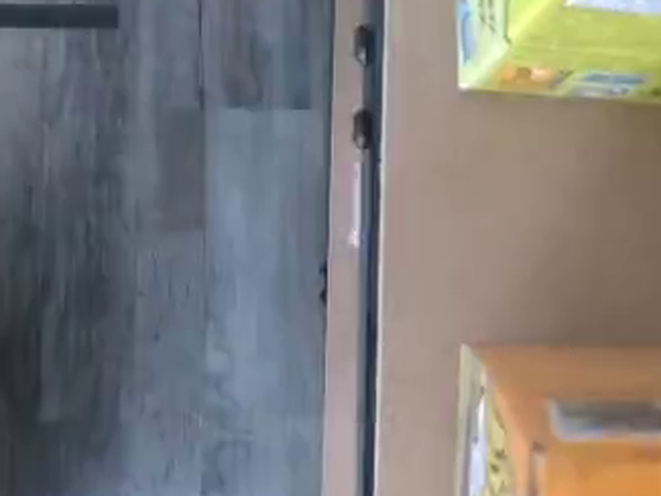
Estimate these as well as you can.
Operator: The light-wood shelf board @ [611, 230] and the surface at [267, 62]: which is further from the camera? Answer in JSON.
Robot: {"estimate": "surface at [267, 62]"}
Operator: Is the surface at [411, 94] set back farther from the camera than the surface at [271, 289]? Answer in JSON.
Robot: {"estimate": false}
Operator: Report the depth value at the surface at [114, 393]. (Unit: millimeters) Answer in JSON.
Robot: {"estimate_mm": 967}
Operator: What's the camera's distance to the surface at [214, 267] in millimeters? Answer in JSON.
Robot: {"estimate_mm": 975}
